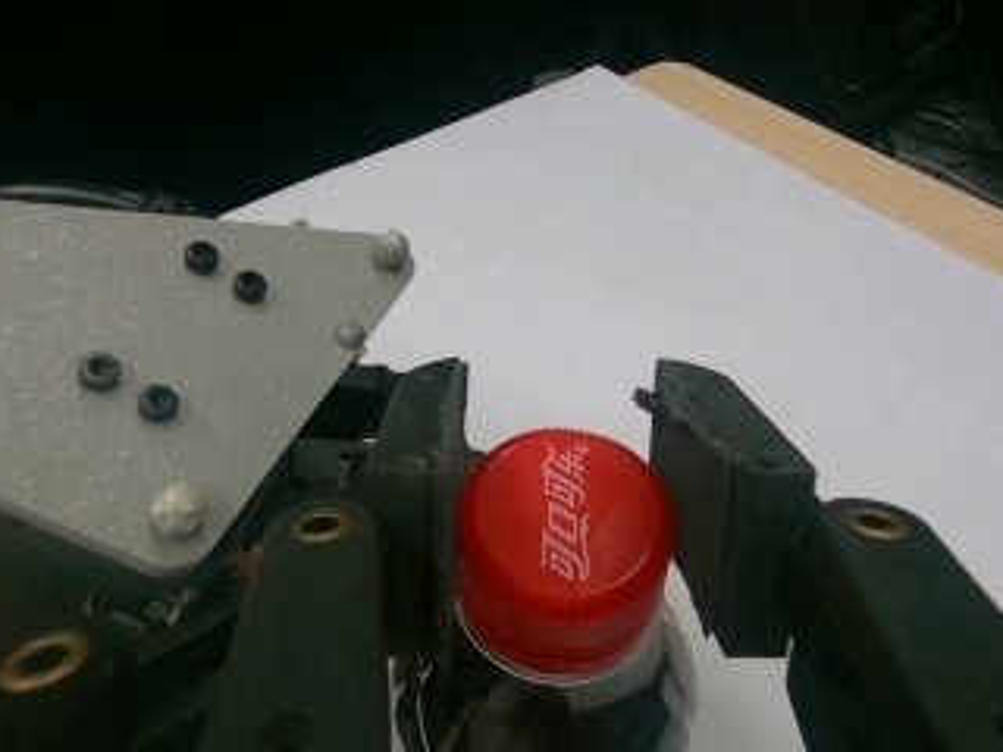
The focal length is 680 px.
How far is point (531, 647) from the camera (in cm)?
9.5
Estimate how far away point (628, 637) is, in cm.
9.8
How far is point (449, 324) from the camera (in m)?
0.39
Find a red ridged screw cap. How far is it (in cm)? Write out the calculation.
Location: (559, 543)
Edges: (459, 557), (669, 557)
Apparent span = 669 - 459 = 210 px
True span ~ 2.8 cm
Depth = focal length * true span / apparent span = 680 * 2.8 / 210 = 9.1 cm
